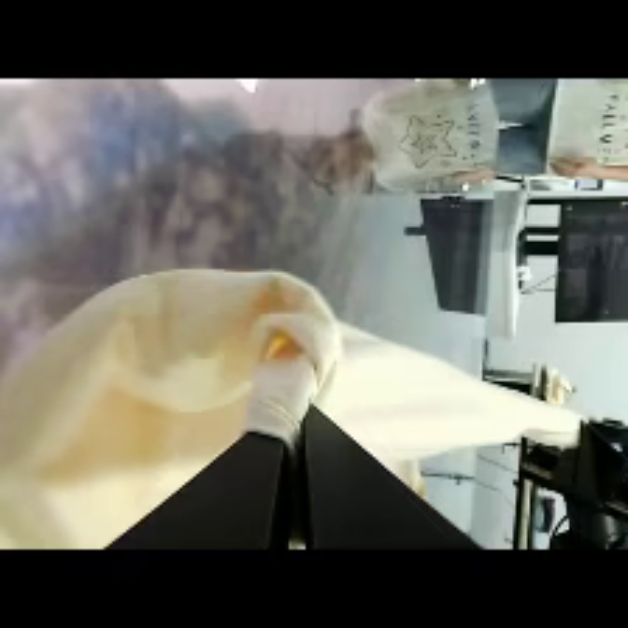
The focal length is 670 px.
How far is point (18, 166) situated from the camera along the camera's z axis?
0.237 metres

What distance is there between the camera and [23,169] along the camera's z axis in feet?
0.783

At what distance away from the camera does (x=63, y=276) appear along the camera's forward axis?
10.22 inches
